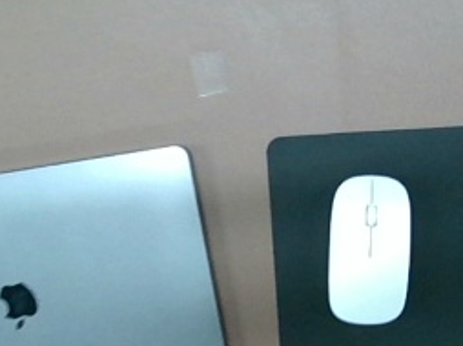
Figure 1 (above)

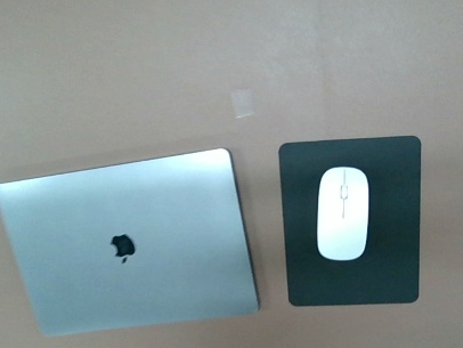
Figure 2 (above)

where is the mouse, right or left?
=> right
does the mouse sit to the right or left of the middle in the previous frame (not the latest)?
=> right
